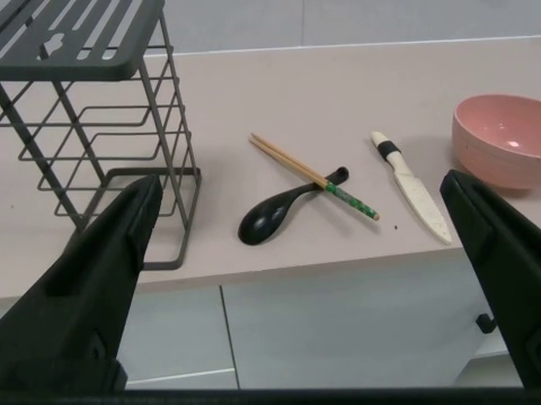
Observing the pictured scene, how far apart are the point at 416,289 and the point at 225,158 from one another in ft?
0.956

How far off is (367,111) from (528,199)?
0.262m

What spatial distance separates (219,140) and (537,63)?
2.270 ft

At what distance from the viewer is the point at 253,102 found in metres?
0.613

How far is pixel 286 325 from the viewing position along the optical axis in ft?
1.475

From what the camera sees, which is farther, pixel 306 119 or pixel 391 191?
pixel 306 119

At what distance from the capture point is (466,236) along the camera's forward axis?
11.2 cm

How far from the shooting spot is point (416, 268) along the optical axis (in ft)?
1.313

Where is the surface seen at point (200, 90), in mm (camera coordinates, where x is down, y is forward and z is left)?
(-199, 654, 125)

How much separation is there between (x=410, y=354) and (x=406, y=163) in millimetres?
306

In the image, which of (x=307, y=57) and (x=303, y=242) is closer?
(x=303, y=242)

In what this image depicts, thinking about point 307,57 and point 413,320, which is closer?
point 413,320

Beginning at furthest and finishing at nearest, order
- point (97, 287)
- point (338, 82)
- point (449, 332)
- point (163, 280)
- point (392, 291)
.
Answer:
point (338, 82) → point (449, 332) → point (392, 291) → point (163, 280) → point (97, 287)

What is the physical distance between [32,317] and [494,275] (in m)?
0.110

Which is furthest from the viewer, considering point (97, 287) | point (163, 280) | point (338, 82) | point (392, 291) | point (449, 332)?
point (338, 82)

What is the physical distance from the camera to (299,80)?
68.2 centimetres

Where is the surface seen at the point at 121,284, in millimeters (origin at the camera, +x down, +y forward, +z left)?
(21, 94, 38)

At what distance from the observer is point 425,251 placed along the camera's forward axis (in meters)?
0.362

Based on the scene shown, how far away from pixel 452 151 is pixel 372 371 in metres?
0.369

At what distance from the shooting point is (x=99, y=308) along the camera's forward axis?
0.081 metres

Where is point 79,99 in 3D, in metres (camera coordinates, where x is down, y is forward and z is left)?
(-0.176, 0.630, 0.325)

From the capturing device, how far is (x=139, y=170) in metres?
0.464

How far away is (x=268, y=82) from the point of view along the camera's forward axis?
2.215ft
